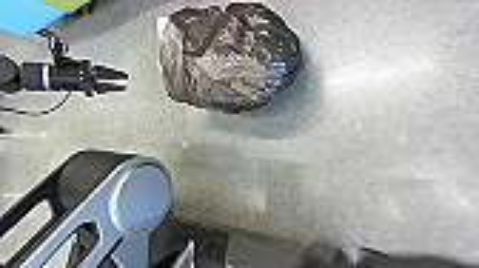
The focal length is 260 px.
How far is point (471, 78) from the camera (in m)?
0.486
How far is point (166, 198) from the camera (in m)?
0.473
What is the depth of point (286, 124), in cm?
68.7
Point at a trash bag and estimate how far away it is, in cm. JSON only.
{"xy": [229, 61], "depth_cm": 56.1}
